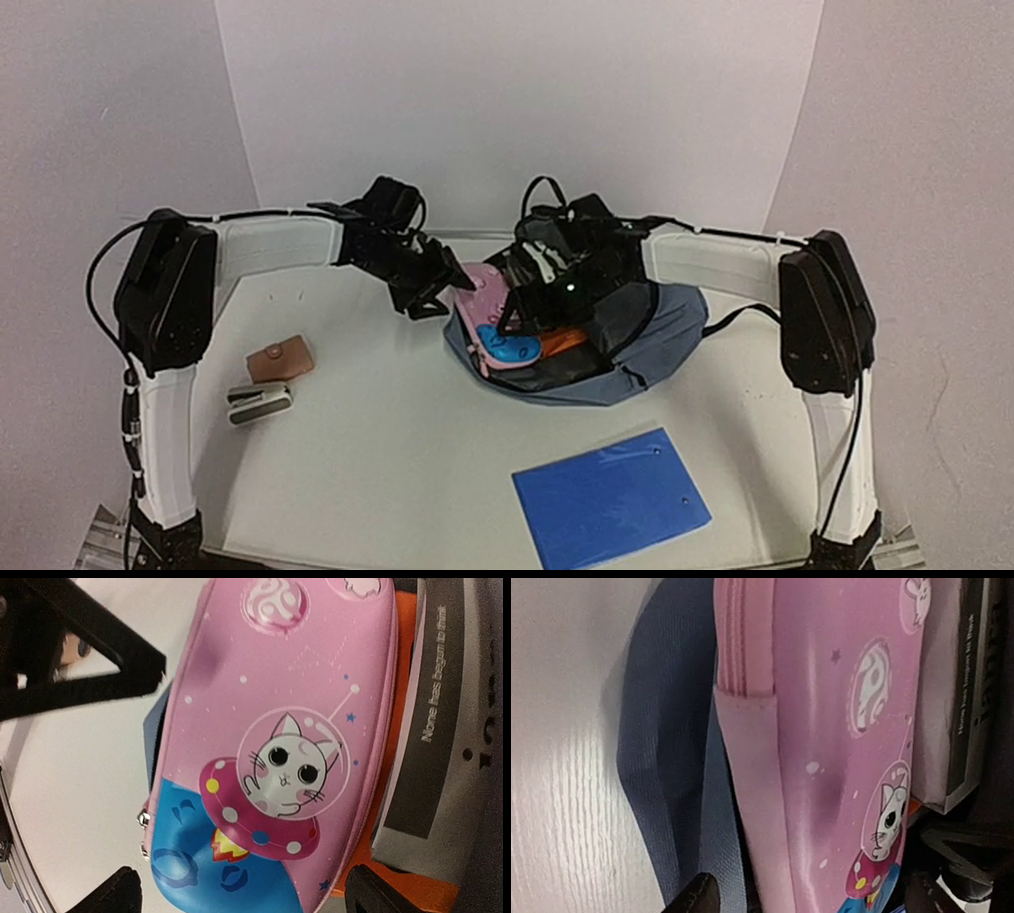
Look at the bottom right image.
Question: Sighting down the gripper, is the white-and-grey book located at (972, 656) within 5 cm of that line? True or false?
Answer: False

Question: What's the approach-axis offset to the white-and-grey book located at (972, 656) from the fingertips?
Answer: Approx. 3.7 in

